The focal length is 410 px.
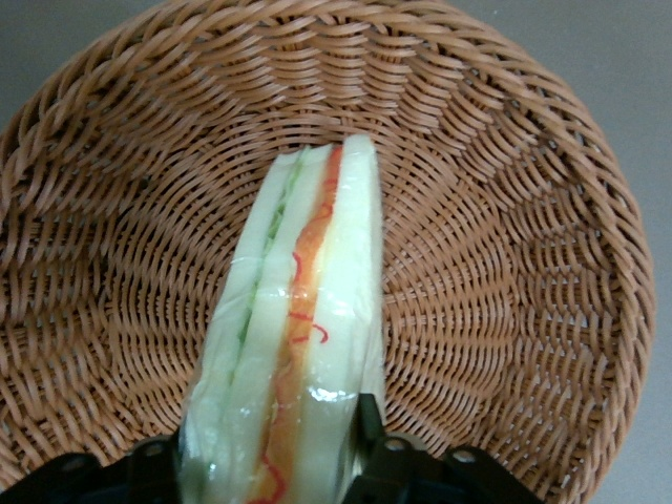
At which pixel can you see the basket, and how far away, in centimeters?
(504, 264), 20.9 centimeters

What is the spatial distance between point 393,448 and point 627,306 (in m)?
0.125

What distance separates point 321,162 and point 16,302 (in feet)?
0.476

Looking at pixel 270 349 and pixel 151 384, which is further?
pixel 151 384

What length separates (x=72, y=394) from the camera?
0.197 meters

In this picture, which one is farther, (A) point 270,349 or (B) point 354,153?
(B) point 354,153

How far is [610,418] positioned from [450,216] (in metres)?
0.114

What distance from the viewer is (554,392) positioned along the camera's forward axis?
0.201m

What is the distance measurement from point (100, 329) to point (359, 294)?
0.146 metres

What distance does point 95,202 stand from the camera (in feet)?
0.605

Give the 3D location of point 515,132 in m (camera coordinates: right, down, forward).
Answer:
(0.073, -0.052, 0.169)

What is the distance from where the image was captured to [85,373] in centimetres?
20.4

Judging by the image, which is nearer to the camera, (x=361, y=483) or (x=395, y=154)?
(x=361, y=483)

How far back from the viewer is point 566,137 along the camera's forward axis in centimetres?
15.6

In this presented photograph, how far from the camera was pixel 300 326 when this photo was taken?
0.137m

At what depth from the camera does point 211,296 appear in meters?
0.207

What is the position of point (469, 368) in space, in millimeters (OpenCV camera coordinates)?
(70, 59, 217)

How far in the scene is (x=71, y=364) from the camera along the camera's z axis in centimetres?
19.7
